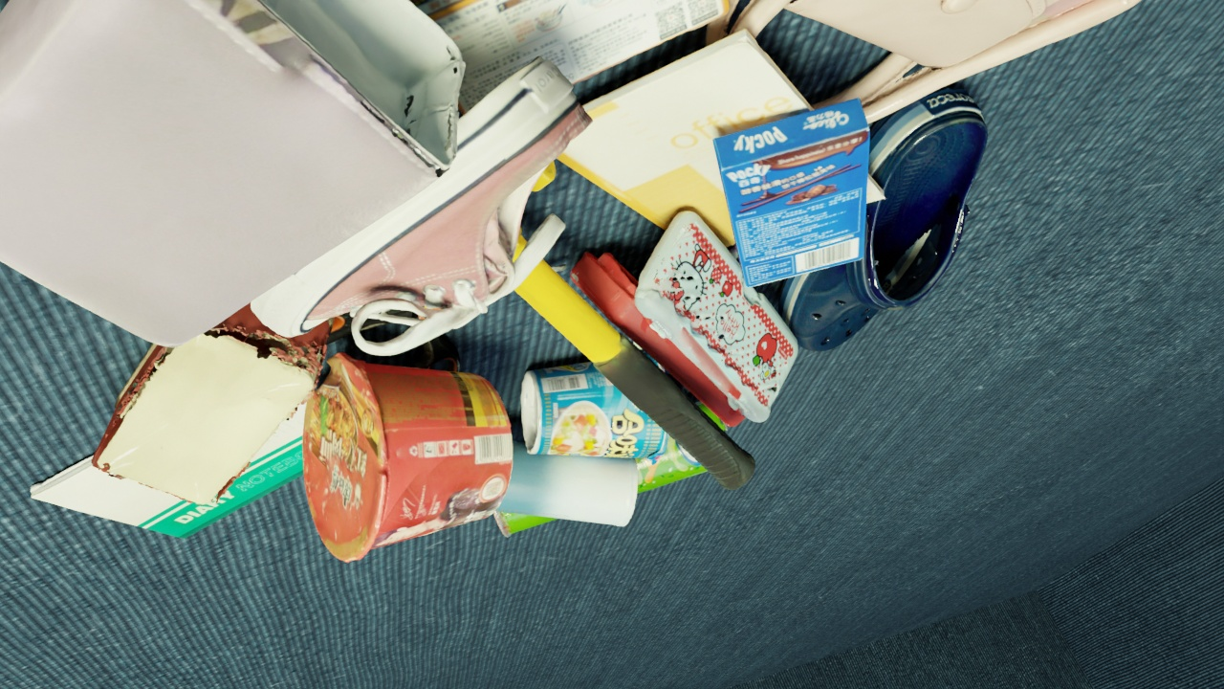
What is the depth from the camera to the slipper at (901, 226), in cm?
67.3
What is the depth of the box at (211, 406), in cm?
55.4
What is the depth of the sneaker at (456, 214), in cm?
45.6
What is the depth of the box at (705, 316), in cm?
66.4
